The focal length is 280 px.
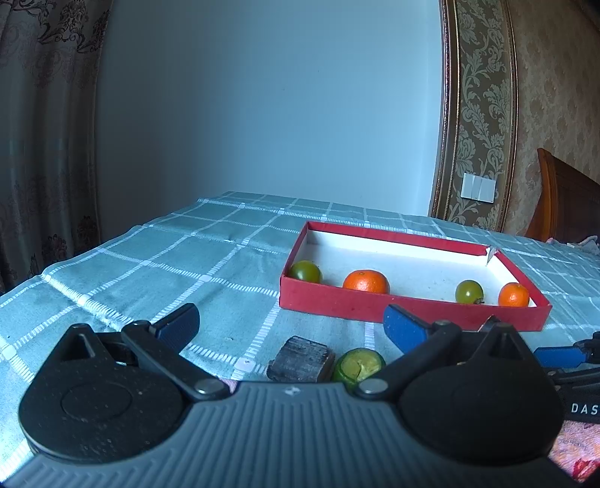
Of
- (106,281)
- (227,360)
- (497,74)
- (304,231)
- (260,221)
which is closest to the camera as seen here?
(227,360)

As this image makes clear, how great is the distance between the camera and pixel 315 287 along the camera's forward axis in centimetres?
24.2

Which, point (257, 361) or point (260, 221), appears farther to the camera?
point (260, 221)

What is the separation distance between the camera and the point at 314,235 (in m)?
0.417

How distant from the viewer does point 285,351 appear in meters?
0.163

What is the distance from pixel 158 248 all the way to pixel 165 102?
0.695 meters

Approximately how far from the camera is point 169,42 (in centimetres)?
73.0

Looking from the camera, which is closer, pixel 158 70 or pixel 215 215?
pixel 215 215

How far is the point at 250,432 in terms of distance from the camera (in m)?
0.045

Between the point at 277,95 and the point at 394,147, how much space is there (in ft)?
1.410

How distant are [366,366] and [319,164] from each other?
80.9 centimetres

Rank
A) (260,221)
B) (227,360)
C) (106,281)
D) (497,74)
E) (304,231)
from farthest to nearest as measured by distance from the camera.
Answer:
(497,74) > (260,221) > (304,231) > (106,281) > (227,360)

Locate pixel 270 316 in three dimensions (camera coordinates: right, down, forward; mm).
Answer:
(-19, 71, 247)

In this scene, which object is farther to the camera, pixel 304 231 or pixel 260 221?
pixel 260 221

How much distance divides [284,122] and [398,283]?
70.2 centimetres

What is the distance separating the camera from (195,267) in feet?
1.060

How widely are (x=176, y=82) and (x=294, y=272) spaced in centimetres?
85.6

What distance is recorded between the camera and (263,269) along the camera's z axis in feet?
1.105

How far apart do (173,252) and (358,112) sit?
2.493 feet

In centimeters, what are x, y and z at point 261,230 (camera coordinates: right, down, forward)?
(-5.2, -1.4, 47.3)

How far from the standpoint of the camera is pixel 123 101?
0.775 m

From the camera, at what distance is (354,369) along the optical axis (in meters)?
0.154

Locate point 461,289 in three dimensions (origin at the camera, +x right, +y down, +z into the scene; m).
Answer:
(0.188, 0.056, 0.266)
